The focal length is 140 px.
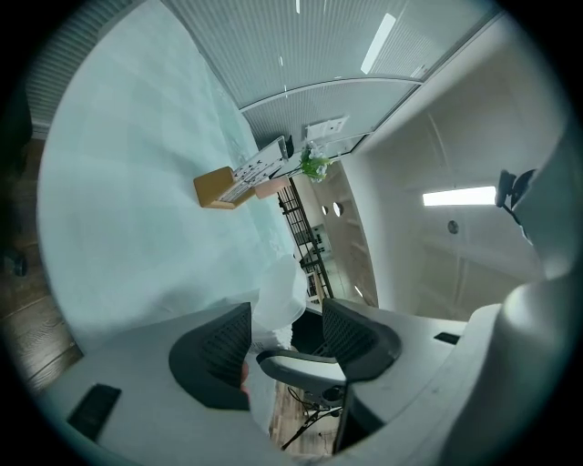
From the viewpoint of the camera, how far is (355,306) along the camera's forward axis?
75 mm

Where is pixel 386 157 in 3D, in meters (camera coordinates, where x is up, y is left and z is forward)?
(1.741, -2.203, 2.571)

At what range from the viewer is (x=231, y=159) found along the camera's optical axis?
1.144ft

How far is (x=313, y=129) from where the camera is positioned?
4.313ft

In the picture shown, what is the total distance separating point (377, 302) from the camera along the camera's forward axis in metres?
3.41

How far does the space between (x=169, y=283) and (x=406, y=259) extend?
14.185ft

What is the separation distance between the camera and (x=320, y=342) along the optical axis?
0.555 feet

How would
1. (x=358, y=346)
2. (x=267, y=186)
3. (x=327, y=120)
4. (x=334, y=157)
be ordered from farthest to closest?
(x=334, y=157), (x=327, y=120), (x=267, y=186), (x=358, y=346)

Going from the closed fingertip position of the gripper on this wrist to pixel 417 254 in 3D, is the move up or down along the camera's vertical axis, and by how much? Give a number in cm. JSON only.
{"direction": "down", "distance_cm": 54.3}

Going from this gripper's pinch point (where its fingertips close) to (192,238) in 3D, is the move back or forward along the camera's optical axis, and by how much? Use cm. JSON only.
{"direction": "forward", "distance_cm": 3.1}

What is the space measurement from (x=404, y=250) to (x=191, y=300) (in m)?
4.17

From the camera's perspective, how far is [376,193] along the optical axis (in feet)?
9.33

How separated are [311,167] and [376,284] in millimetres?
3978

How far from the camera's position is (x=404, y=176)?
93.88 inches

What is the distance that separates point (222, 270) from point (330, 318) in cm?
15.3

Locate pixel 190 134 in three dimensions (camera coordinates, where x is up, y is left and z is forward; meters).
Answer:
(0.173, 0.177, 0.178)

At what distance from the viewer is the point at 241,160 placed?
17.44 inches

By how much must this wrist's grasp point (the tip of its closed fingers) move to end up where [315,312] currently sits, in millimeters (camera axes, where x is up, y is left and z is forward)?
(-62, -26, 67)

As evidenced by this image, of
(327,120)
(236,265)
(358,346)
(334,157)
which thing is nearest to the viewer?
(358,346)

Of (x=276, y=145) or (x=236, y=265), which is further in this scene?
(x=236, y=265)

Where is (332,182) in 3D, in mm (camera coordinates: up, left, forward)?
(1491, -1216, 3901)

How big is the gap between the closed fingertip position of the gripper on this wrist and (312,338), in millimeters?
124

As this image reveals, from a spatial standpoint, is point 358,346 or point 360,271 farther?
point 360,271

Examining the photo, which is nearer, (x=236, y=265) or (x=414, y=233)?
(x=236, y=265)

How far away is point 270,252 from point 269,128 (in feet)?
3.96

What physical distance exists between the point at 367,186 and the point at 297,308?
345.5cm

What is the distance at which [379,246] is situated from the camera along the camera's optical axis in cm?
307.6
